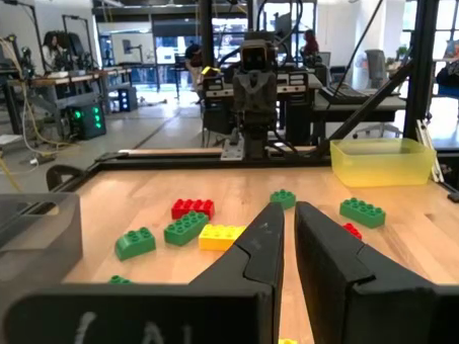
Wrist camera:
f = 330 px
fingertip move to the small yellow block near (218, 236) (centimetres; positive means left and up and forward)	+6.1, -18.4, +28.3
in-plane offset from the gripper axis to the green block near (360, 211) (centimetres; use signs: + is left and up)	-14.8, -18.4
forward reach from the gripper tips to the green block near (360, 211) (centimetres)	35.1
